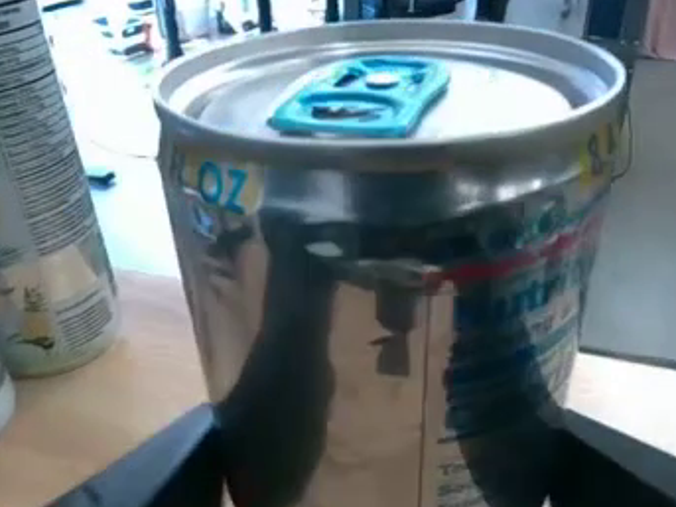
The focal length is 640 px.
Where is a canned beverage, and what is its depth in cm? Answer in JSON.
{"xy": [391, 148], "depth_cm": 5.9}
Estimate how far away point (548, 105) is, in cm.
7.2
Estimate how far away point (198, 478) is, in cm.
8.5
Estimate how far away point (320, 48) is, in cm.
9.1
